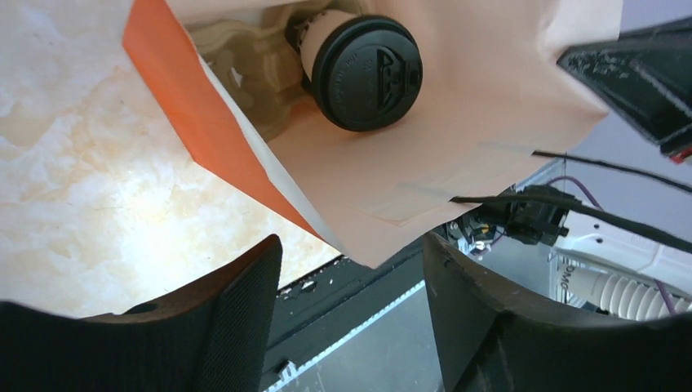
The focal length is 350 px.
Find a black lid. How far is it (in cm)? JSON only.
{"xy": [368, 67], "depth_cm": 25.9}
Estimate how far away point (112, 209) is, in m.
0.31
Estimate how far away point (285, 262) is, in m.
0.42
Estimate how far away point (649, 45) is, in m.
0.20
